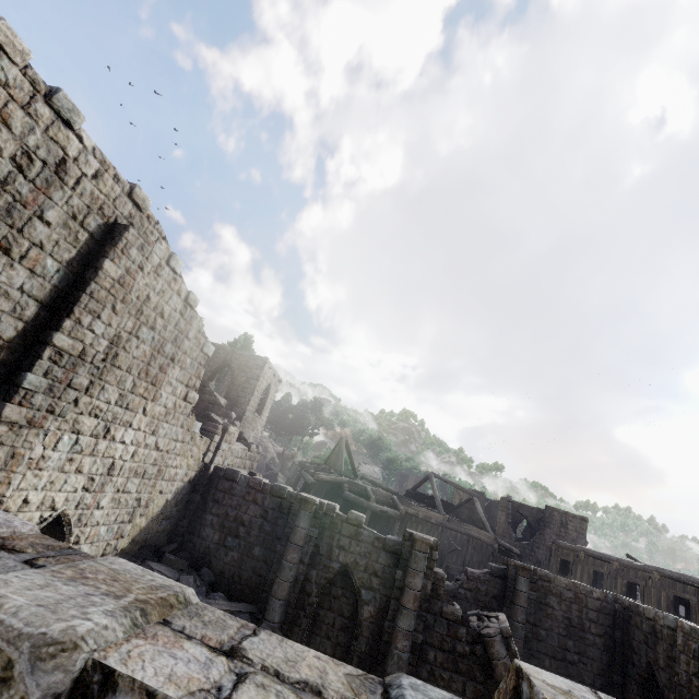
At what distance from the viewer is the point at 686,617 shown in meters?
18.8

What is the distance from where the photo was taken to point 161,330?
1102 centimetres

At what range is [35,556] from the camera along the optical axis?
1.79 meters

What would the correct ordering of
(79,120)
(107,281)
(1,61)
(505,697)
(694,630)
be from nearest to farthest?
(505,697), (1,61), (79,120), (107,281), (694,630)

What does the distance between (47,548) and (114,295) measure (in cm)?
828

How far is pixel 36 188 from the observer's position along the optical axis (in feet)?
22.6

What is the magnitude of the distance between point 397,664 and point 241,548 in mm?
6903

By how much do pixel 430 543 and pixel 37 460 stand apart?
40.8ft

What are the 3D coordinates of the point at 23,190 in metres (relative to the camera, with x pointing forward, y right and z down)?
(6.70, -6.25, -3.04)

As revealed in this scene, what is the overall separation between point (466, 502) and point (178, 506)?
2874 centimetres

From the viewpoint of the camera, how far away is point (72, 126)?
7180 millimetres

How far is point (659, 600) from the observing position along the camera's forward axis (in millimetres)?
18562

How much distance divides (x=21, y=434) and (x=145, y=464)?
4.90 m

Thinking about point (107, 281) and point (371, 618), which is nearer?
point (107, 281)

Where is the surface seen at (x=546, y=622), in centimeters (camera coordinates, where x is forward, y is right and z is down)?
(1622, 915, 1265)

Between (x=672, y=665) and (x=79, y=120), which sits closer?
(x=79, y=120)

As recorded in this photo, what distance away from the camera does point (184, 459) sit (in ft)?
45.3

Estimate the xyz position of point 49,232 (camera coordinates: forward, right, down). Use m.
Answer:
(7.30, -6.26, -2.45)

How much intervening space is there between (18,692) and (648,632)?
2130cm

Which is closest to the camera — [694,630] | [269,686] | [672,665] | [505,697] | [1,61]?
[269,686]

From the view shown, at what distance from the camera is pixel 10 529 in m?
1.96

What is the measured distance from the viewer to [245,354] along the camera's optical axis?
29516 millimetres

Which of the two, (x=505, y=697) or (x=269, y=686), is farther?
(x=505, y=697)
